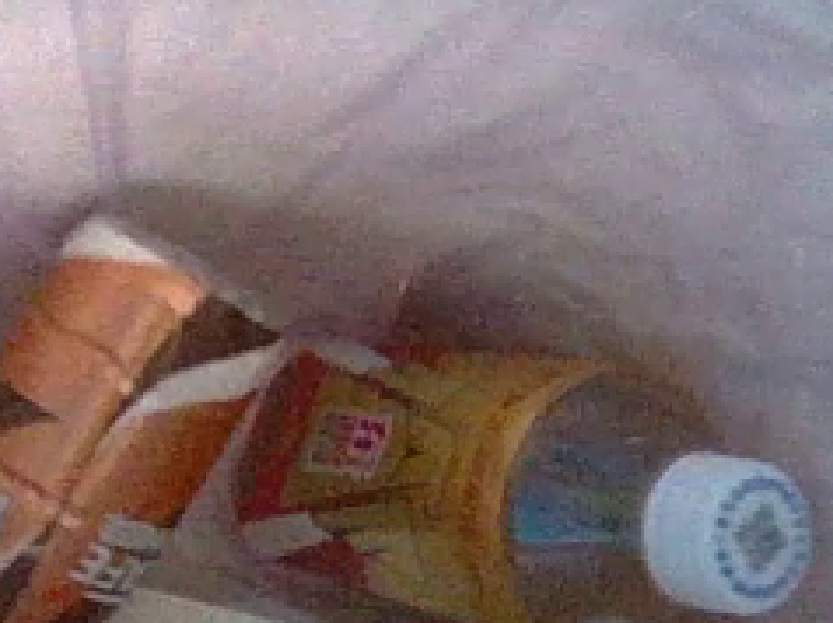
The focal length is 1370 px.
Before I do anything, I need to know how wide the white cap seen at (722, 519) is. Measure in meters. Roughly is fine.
The physical width of the white cap seen at (722, 519) comes out to 0.03m.

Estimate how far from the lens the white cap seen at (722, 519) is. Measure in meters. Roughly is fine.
From the lens, the white cap seen at (722, 519) is about 0.27m away.

